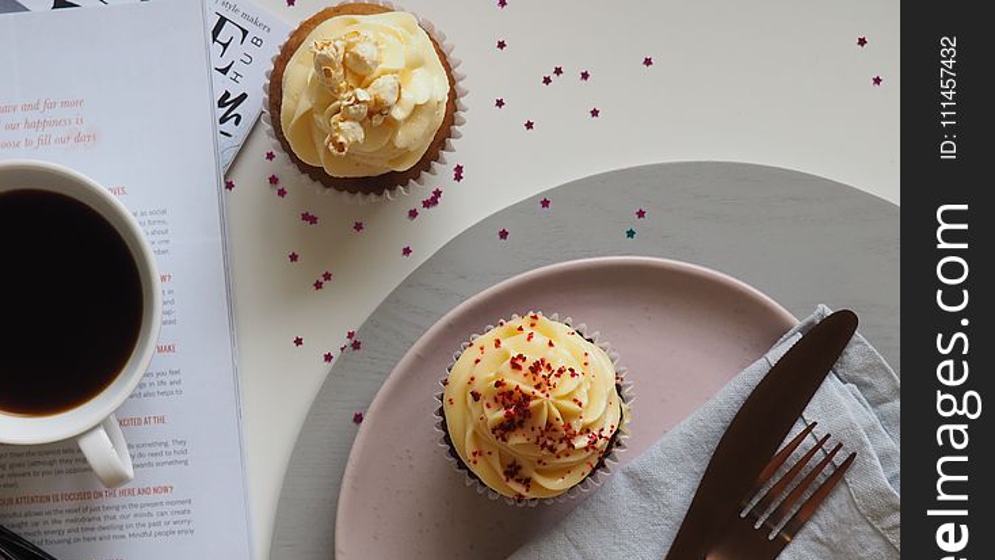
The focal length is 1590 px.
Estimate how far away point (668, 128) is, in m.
0.620
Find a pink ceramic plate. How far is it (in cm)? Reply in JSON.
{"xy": [475, 530], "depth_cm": 60.9}
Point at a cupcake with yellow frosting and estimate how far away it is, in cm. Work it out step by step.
Location: (533, 408)
Edge pixels: (450, 449), (618, 369)
Size in the image = sqrt((618 - 450)**2 + (449 - 369)**2) = 186 px
Physical size ~ 6.5 cm
Distance from the camera = focal length * physical size / size in the image = 1590 * 6.5 / 186 = 55.6 cm
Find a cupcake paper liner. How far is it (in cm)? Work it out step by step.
Location: (576, 487)
Edge pixels: (442, 453), (633, 400)
Size in the image = sqrt((633 - 442)**2 + (453 - 400)**2) = 198 px
Physical size ~ 7.3 cm
Distance from the camera = focal length * physical size / size in the image = 1590 * 7.3 / 198 = 58.6 cm
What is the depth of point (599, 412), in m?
0.554
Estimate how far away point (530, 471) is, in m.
0.560
